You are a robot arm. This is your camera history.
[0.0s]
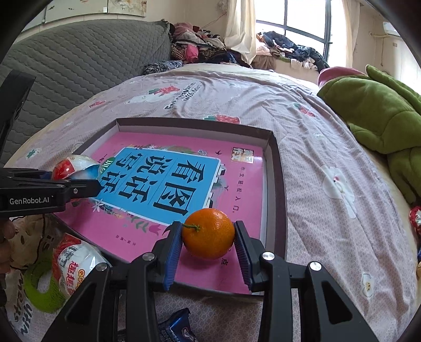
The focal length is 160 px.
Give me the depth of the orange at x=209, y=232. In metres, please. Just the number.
0.099
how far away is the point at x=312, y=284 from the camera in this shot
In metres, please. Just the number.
0.049
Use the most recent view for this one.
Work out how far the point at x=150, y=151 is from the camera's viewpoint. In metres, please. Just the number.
0.233
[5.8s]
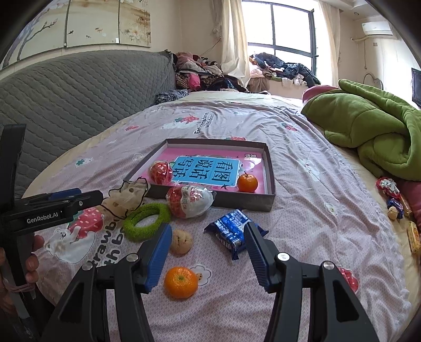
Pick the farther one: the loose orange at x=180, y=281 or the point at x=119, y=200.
point at x=119, y=200
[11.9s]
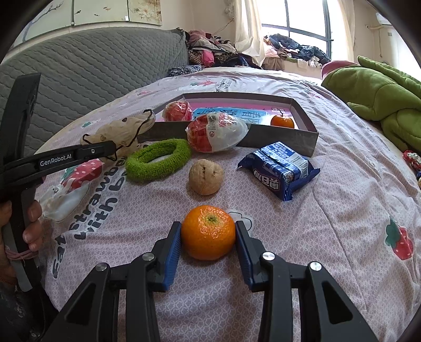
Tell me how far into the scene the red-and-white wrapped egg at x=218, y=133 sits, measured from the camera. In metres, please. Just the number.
0.169
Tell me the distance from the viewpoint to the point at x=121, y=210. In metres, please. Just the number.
0.149
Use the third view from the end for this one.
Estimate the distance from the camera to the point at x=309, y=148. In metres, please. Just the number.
0.248
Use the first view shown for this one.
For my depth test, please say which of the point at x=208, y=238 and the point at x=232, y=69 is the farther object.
point at x=232, y=69
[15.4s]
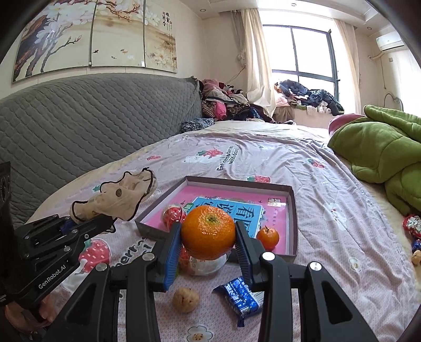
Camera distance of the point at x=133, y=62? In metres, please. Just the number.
1.004
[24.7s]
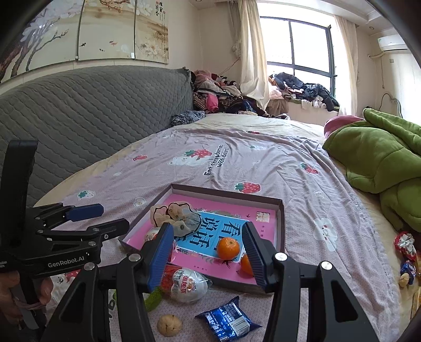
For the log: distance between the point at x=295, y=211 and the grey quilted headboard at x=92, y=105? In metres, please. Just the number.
1.032
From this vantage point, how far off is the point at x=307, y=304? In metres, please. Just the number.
0.163
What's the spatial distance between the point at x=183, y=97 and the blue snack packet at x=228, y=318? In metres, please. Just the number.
1.718
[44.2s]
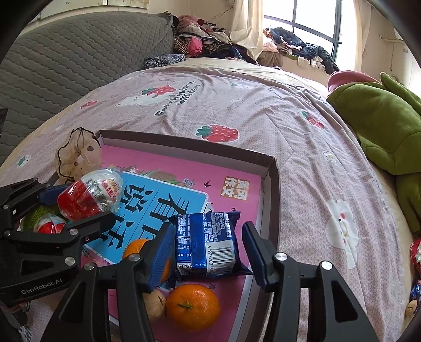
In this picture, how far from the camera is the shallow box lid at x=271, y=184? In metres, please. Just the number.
0.179
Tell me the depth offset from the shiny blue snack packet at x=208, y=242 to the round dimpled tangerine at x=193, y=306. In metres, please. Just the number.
-0.037
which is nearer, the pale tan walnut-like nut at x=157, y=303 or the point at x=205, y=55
pale tan walnut-like nut at x=157, y=303
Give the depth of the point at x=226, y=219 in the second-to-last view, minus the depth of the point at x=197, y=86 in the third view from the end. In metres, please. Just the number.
-1.351
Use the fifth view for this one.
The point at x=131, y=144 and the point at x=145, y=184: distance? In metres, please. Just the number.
0.551
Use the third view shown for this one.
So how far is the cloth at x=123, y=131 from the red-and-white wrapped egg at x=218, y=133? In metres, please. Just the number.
0.114
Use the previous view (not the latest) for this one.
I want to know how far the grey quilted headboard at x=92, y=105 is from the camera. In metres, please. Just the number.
0.640
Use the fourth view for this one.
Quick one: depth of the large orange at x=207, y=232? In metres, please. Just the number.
0.100
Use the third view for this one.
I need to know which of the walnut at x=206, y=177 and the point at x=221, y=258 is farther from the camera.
walnut at x=206, y=177
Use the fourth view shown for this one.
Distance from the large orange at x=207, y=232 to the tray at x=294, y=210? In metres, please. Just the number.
0.261
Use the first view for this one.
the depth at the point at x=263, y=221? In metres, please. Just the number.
0.150
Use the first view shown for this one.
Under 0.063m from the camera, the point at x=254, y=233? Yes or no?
No.
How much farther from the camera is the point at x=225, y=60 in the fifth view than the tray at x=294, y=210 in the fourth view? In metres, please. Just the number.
1.804
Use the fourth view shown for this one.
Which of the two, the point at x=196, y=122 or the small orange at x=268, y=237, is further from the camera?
point at x=196, y=122
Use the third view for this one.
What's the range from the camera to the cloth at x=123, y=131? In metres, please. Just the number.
0.169
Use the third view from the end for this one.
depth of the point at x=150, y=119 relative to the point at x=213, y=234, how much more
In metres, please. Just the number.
0.969
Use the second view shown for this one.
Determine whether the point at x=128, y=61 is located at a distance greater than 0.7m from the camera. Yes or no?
Yes.
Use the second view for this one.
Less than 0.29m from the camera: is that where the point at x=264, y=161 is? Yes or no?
No.
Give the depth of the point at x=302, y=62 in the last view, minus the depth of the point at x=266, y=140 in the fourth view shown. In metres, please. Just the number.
0.752
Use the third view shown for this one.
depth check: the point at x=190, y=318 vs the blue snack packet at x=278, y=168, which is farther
blue snack packet at x=278, y=168
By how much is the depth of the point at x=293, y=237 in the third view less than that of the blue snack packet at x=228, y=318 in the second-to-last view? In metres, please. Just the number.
0.041
